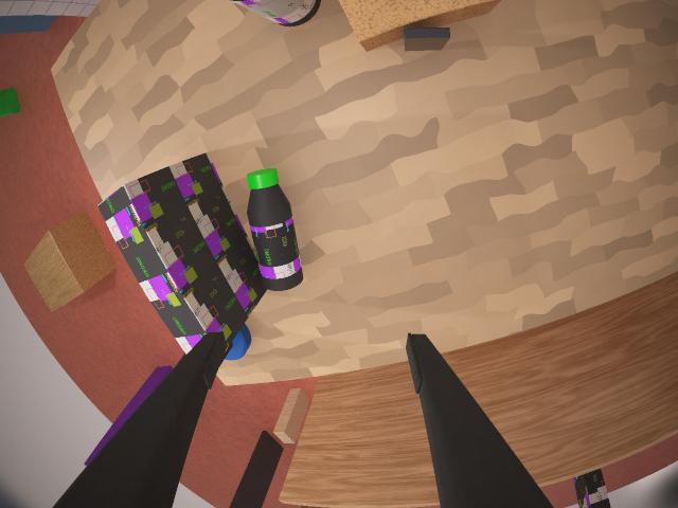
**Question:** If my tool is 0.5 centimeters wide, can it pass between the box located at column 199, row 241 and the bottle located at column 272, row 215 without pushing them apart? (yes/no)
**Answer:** yes

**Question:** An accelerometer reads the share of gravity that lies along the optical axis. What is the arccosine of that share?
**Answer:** 29°

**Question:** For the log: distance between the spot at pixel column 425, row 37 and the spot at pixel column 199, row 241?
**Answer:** 25.5 centimeters

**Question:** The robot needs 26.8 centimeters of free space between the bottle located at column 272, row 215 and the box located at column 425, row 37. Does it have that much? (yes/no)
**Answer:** no

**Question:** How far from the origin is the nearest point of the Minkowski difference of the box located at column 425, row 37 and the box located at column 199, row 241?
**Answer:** 22.6 centimeters

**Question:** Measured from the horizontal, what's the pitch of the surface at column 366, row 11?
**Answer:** 0°

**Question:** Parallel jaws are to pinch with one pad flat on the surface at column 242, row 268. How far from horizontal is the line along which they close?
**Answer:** 0°

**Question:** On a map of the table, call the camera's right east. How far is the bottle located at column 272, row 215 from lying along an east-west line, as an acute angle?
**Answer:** 84°

